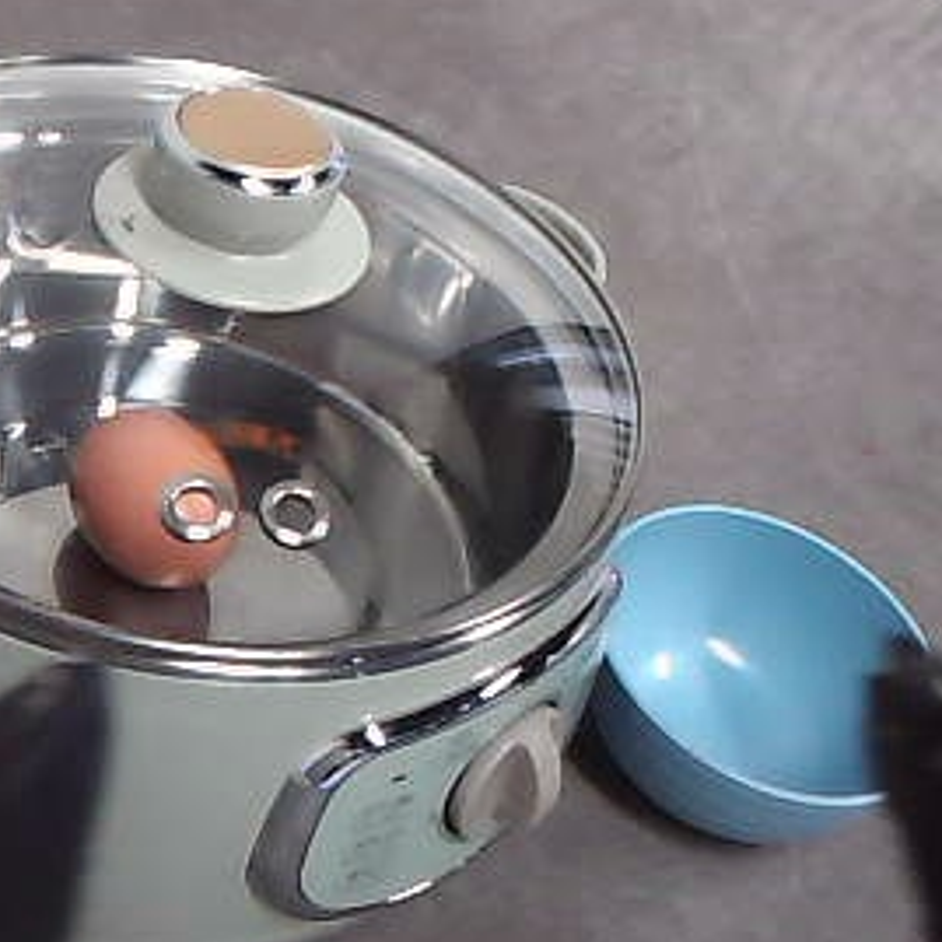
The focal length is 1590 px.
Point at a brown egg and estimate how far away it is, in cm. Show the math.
Location: (152, 499)
Opposite edges: (155, 411), (155, 590)
Size in pixels = 590 − 411 = 179 px
Physical size ≈ 5.2 cm
Depth = focal length × physical size / size in pixels = 1590 × 5.2 / 179 = 46.2 cm
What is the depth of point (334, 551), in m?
0.518
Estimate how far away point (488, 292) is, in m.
0.489
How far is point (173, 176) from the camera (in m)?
0.375
